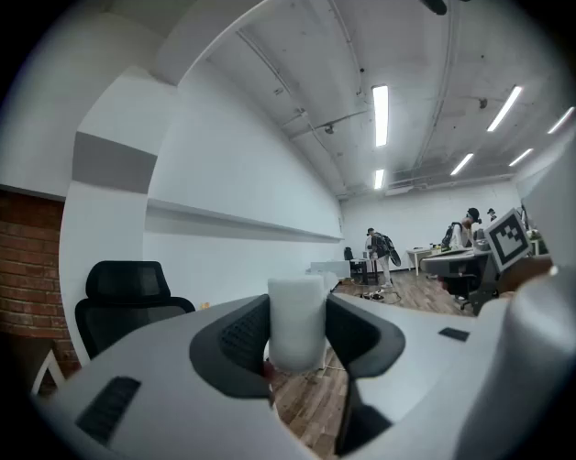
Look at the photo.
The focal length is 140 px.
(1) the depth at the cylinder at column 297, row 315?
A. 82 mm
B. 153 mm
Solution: A. 82 mm
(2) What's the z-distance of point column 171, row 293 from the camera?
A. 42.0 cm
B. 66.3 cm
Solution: B. 66.3 cm
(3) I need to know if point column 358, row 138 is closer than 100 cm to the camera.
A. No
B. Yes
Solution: A. No
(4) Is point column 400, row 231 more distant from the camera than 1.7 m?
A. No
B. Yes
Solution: B. Yes
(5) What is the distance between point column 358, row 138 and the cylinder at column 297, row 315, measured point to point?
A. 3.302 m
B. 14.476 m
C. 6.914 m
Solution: A. 3.302 m
